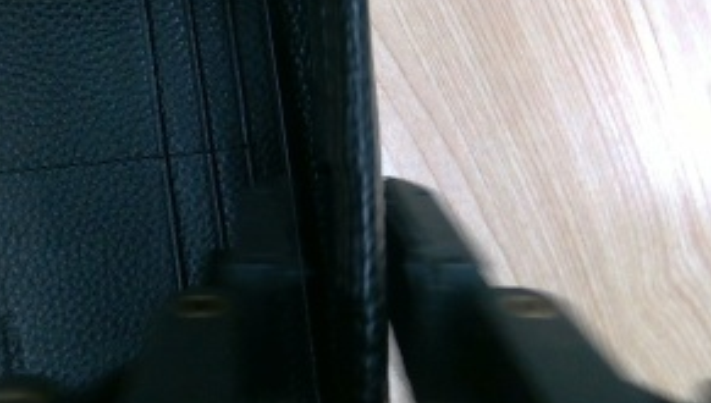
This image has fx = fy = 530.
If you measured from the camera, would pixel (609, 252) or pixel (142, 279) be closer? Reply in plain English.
Of pixel (609, 252) and pixel (142, 279), the camera is closer to pixel (142, 279).
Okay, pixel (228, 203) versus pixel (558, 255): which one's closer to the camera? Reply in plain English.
Comparing pixel (228, 203) with pixel (558, 255), the nearer to the camera is pixel (228, 203).
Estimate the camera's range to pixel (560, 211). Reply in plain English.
In this image, the depth of pixel (560, 211) is roughly 178 mm.
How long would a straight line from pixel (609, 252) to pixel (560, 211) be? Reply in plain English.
The actual distance between pixel (609, 252) and pixel (560, 211) is close to 23 mm.
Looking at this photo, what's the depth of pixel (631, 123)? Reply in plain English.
The distance from the camera to pixel (631, 123) is 186 mm.
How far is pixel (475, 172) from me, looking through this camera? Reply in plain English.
Relative to the camera, pixel (475, 172) sits at a depth of 166 mm.
